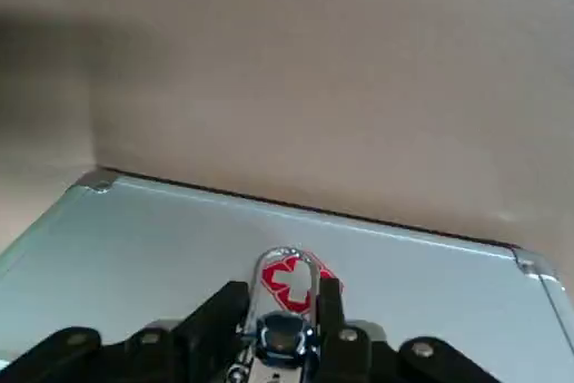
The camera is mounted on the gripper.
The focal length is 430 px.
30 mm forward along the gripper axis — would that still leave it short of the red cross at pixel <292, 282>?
Nope.
